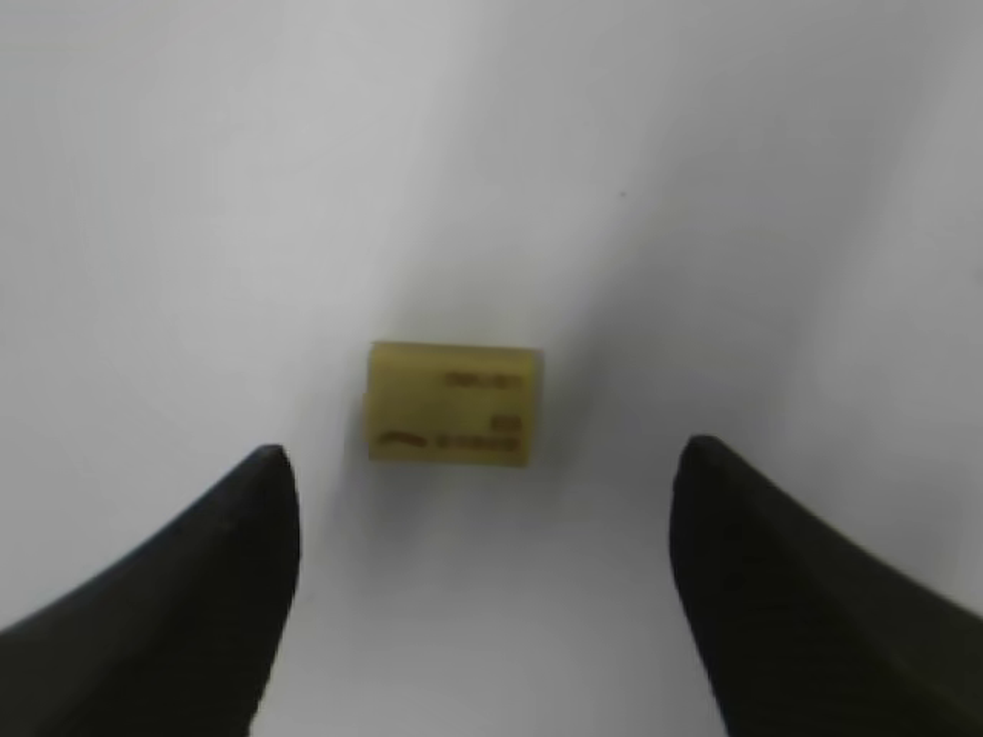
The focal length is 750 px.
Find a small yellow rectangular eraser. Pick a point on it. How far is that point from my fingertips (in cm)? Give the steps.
Where the fingertips would meet: pixel (487, 498), depth ≈ 12.1 cm
Small yellow rectangular eraser: pixel (452, 403), depth ≈ 14.1 cm
Ahead = object depth − fingertip depth = 14.1 − 12.1 = 2.0 cm
Right of the fingertips ≈ -0.7 cm
Down from the fingertips ≈ -1.4 cm
Total distance = √(ahead² + right² + down²) = √(2.0² + (-0.7)² + (-1.4)²) = 2.5 cm
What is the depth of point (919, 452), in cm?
15.7
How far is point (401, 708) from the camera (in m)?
0.170
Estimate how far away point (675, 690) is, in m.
0.170
